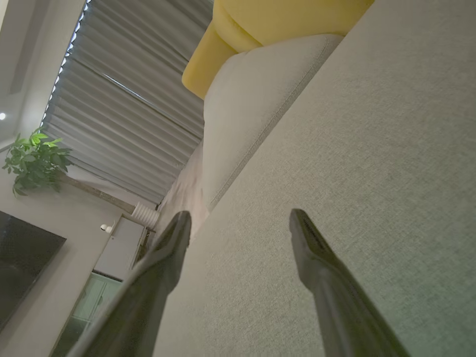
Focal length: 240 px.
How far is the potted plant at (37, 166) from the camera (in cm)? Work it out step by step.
True size ≈ 74.0 cm
Edge pixels: (34, 130), (40, 190)
Apparent size = √((40 - 34)² + (190 - 130)²) = 60 px
Distance = focal length · true size / apparent size = 240 · 74.0 / 60 = 296.0 cm
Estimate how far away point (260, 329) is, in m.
0.207
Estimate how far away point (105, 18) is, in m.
2.974
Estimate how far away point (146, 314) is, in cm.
6.4
